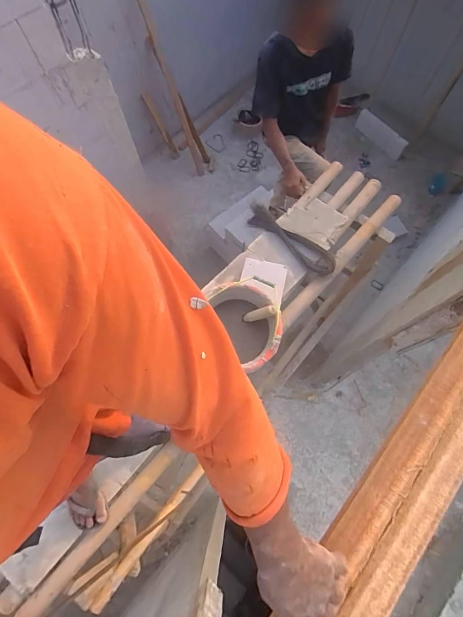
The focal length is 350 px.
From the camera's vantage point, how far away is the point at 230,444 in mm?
304

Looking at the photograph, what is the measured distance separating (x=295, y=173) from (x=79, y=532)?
1.501 meters

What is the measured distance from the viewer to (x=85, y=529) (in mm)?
1071

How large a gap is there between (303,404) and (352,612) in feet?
7.318

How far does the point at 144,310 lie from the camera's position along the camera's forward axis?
190mm

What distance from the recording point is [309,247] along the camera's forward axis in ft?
4.459

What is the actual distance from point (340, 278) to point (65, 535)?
6.216 feet

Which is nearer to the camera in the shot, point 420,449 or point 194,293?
point 194,293

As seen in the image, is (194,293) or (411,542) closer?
(194,293)

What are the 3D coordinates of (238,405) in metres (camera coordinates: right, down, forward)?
(0.007, 0.078, 0.287)

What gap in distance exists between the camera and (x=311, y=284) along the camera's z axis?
1327mm

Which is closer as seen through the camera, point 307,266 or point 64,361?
point 64,361

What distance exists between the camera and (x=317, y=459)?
247.4cm

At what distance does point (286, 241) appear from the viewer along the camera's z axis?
138.5 centimetres

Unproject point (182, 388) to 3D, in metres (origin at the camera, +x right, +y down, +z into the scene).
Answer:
(-0.033, 0.053, 0.239)

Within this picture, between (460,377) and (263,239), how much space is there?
97.5 cm

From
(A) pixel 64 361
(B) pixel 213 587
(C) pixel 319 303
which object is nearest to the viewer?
(A) pixel 64 361

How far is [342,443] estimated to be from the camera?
97.96 inches

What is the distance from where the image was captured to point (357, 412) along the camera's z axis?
2.558m

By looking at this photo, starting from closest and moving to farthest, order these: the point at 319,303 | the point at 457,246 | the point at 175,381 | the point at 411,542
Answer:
the point at 175,381 → the point at 411,542 → the point at 457,246 → the point at 319,303

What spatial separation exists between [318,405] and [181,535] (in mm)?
1242

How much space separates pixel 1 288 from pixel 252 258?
1.201 meters

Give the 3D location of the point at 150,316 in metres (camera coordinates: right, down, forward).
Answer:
(-0.045, 0.003, 0.196)
